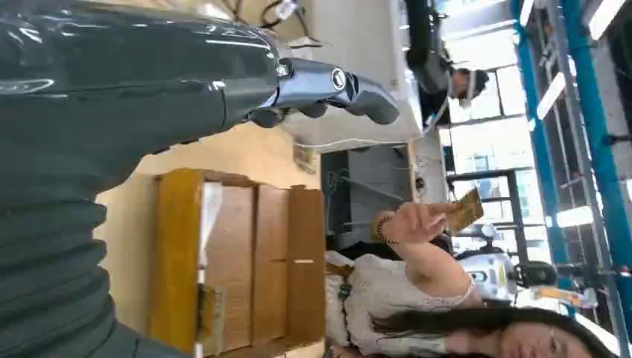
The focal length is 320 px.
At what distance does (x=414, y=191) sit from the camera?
2.064m

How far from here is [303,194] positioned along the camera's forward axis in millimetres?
438

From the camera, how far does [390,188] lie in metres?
2.141

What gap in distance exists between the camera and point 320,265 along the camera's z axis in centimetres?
41.8
